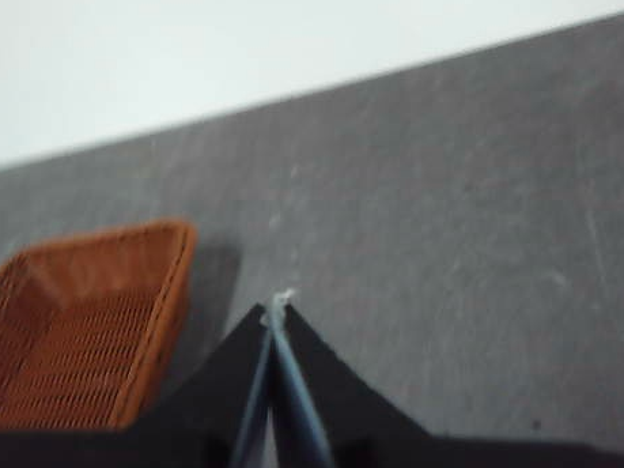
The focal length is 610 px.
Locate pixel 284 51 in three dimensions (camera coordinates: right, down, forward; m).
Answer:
(-0.034, -0.233, 0.766)

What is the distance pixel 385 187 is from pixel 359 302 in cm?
15.0

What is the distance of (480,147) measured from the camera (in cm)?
60.2

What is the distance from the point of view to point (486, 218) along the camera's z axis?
0.526 meters

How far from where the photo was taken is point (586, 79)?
0.642 metres

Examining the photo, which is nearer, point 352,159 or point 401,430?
point 401,430

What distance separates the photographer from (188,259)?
49.2 centimetres

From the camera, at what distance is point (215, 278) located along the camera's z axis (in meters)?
0.560

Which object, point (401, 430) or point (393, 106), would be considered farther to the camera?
point (393, 106)

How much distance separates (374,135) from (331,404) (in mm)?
603

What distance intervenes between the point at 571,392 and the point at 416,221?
7.89 inches

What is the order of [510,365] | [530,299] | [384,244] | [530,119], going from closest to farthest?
[510,365] < [530,299] < [384,244] < [530,119]

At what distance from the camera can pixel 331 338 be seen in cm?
46.8

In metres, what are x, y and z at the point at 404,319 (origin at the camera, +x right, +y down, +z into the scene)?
(0.068, 0.063, 0.464)

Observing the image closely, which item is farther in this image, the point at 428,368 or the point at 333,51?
the point at 333,51

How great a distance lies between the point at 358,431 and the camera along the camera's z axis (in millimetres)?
82

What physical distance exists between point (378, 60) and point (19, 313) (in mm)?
506

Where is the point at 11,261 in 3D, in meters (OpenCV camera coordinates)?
(-0.275, 0.026, 0.552)

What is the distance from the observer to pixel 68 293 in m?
0.577

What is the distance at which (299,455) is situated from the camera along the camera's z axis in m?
0.099

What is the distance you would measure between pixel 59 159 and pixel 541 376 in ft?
2.273

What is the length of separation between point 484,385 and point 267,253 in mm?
233

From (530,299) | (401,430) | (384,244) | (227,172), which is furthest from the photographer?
(227,172)
